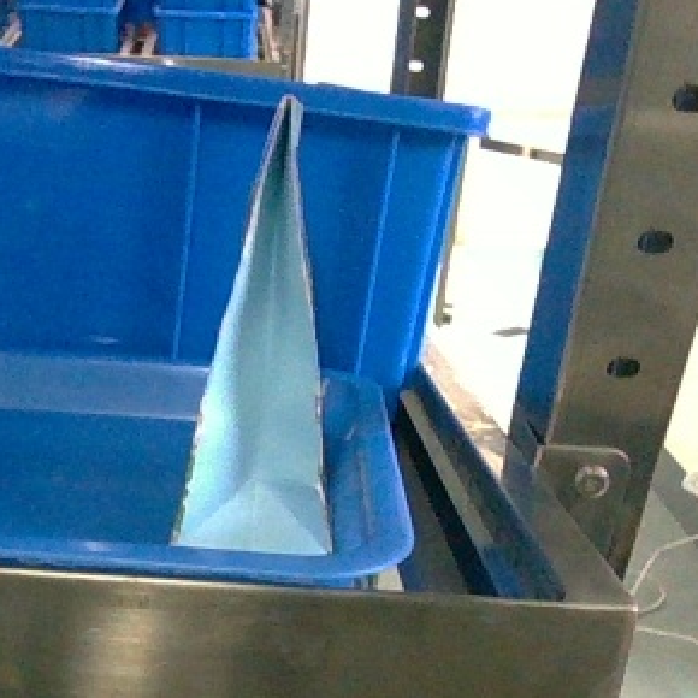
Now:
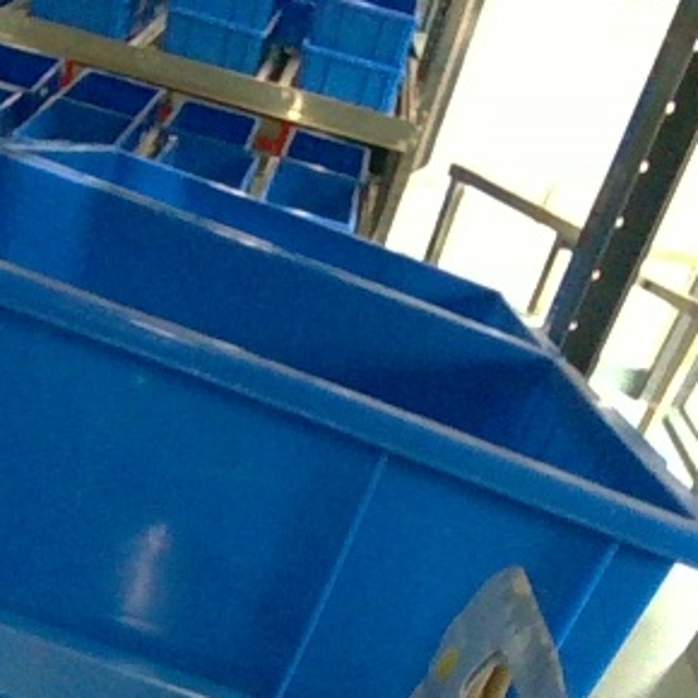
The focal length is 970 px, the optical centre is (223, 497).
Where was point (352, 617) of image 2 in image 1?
[215, 264]
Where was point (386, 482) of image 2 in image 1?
[206, 135]
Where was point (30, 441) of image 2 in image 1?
out of view
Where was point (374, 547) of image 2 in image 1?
[214, 196]
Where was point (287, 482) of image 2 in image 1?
[131, 158]
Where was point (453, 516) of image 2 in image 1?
hidden
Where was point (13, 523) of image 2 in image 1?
out of view
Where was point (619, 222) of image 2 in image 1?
[424, 11]
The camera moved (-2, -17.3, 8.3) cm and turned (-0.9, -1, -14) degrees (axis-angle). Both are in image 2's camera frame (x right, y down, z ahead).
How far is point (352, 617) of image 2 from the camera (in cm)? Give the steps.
Match in image 1: (215, 264)
Lens distortion: small
Corrected for the turn = (215, 264) rotated by (0.9, 1, 14) degrees = (290, 255)
Parallax in y = 255 - 617 = -362 px
Pixels from centre = 255 - 497 = -242 px
Depth = (focal length * move down - pixels from centre * move ahead) / parallax = (970 * (-17.3) - (-242) * 8.3) / (-362) = (-16781 - (-2008.6)) / (-362) = -14772.4 / (-362) = 40.8 cm
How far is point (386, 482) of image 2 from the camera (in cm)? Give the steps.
Match in image 1: (206, 135)
Lens distortion: small
Corrected for the turn = (206, 135) rotated by (0.9, 1, 14) degrees = (313, 126)
Parallax in y = 126 - 482 = -356 px
Pixels from centre = 126 - 497 = -371 px
Depth = (focal length * move down - pixels from centre * move ahead) / parallax = (970 * (-17.3) - (-371) * 8.3) / (-356) = (-16781 - (-3079.3)) / (-356) = -13701.7 / (-356) = 38.5 cm
